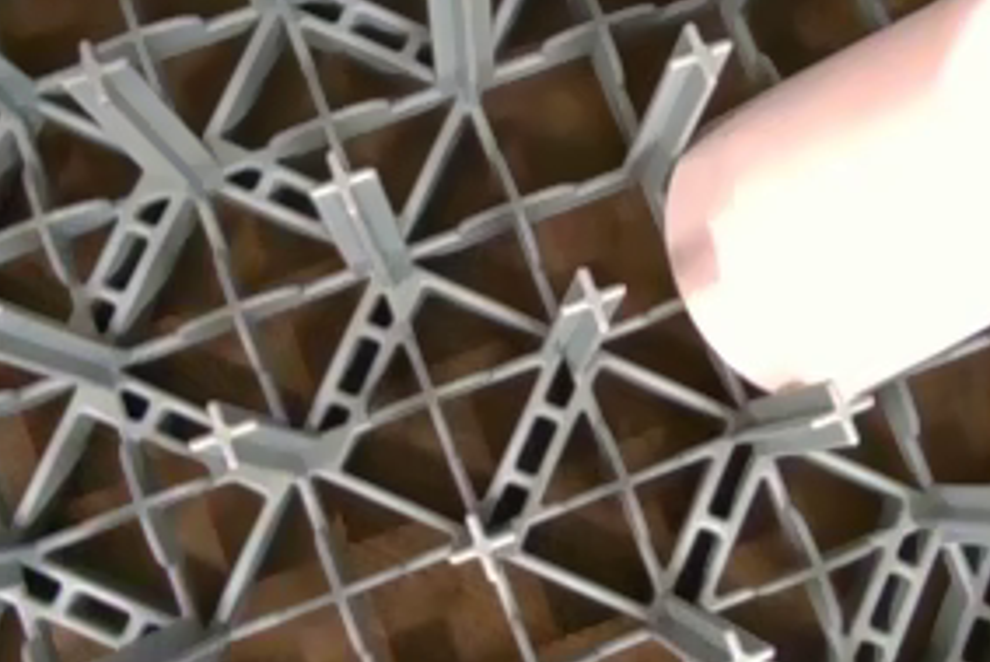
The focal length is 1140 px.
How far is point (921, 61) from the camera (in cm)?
20.8
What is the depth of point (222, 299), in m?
0.297
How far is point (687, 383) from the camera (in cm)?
29.7
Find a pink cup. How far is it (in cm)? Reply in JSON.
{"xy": [914, 176], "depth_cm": 20.9}
